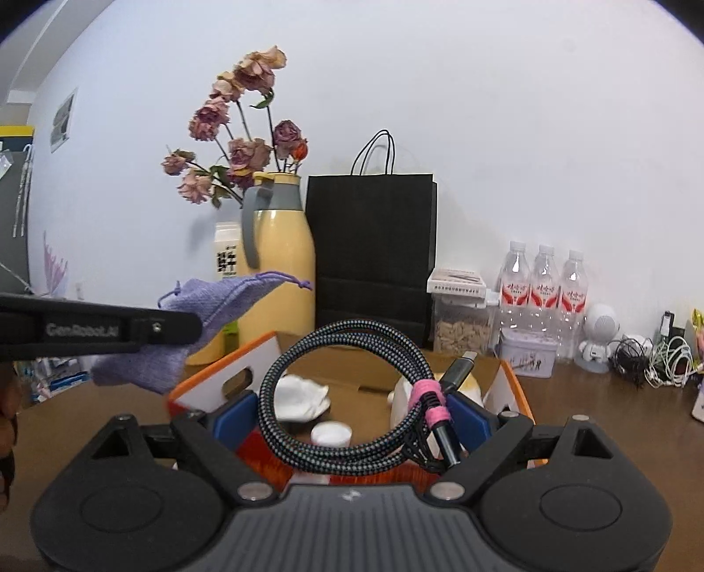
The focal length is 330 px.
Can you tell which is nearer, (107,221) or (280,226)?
(280,226)

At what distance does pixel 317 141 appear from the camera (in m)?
0.670

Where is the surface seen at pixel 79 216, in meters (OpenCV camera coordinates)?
(-1.296, -0.477, 1.092)

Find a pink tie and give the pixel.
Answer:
[424,389]

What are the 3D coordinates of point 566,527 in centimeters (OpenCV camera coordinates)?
(3.7, 3.7, 3.9)

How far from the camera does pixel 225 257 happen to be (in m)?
0.614

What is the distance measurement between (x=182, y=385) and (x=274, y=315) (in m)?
0.243

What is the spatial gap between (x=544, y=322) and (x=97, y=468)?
657mm

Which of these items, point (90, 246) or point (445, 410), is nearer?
point (445, 410)

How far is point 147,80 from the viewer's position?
0.796 meters

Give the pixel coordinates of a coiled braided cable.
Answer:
[347, 396]

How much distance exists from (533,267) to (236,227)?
1.999 ft

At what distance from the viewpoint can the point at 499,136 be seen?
0.541 metres

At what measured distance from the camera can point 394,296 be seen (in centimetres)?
57.8

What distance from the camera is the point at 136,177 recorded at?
0.897 m

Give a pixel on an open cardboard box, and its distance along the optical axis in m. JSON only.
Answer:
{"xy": [505, 378], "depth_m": 0.353}

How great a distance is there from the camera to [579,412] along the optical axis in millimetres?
377

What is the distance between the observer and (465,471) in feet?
0.206

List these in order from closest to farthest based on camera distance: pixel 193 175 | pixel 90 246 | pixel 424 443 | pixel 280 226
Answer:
pixel 424 443, pixel 280 226, pixel 193 175, pixel 90 246

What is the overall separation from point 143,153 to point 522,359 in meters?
1.263
